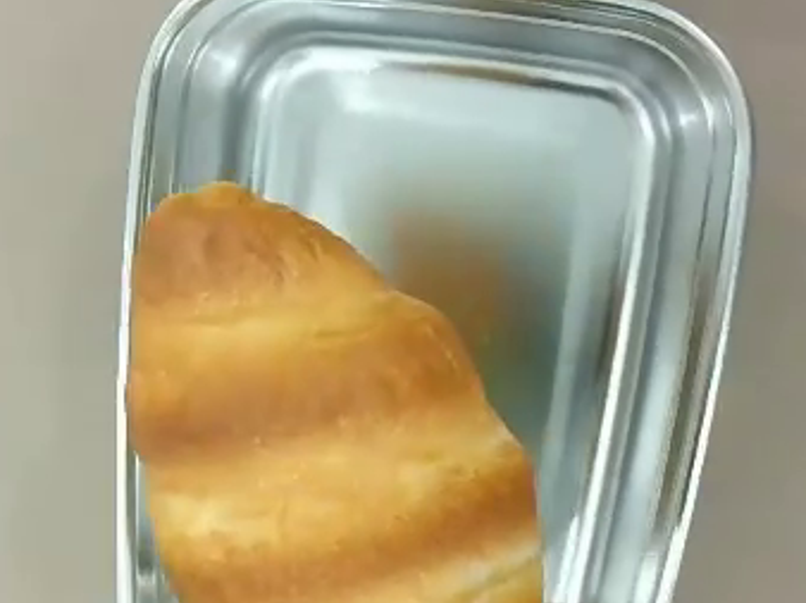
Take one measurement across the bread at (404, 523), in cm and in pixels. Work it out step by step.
Real size ≈ 4.6 cm
Endpoints: (171, 582), (532, 492)
Size in the image = √((532 − 171)² + (582 − 492)²) = 372 px
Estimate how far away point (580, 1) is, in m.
0.156
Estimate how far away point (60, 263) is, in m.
0.244
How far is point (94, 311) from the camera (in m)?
0.247
